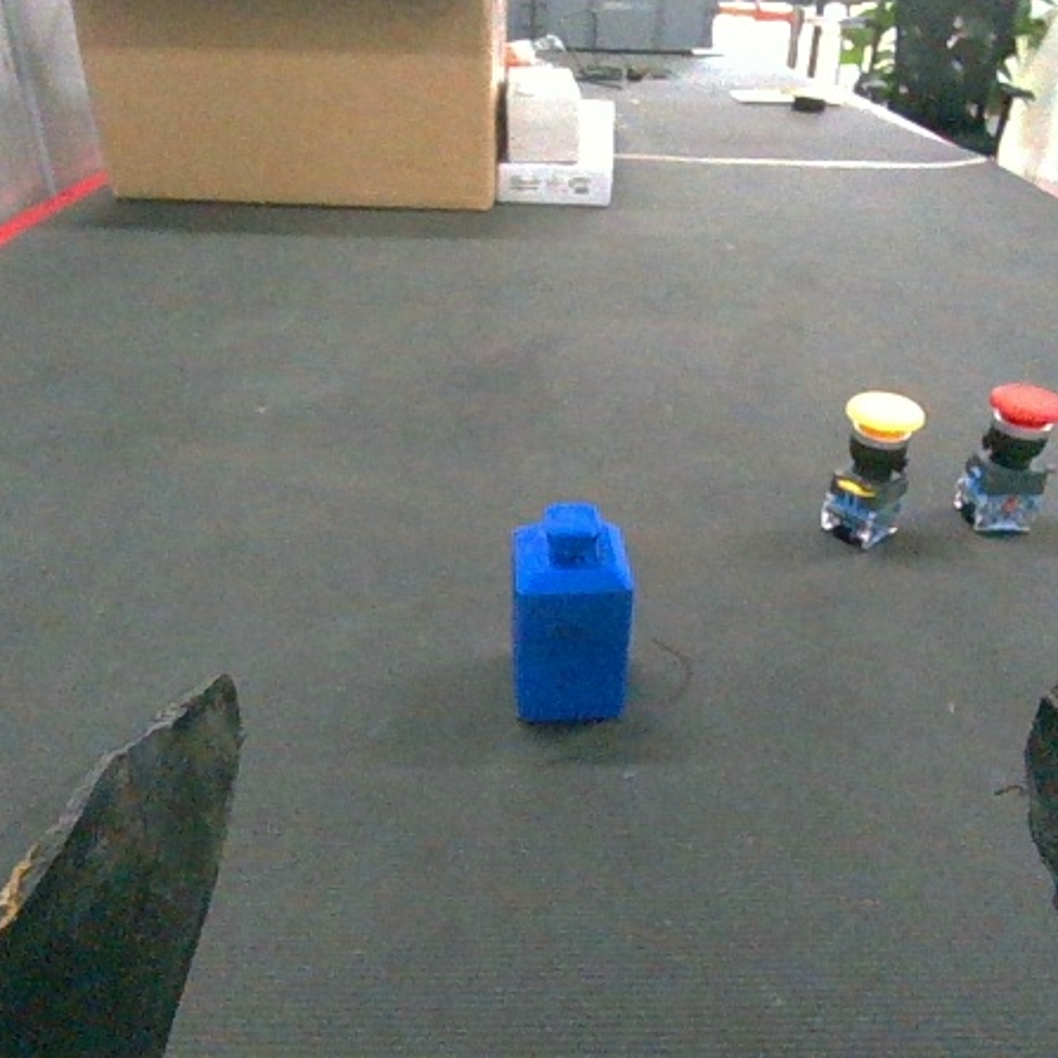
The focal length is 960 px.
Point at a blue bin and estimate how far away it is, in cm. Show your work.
Position in the image: (573, 583)
Edges: (514, 611), (633, 611)
Apparent size = 633 - 514 = 119 px
True size: about 4.6 cm
Distance = focal length * true size / apparent size = 960 * 4.6 / 119 = 37.1 cm
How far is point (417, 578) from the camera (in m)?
0.49
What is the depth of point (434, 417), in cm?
66.1
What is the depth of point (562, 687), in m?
0.40
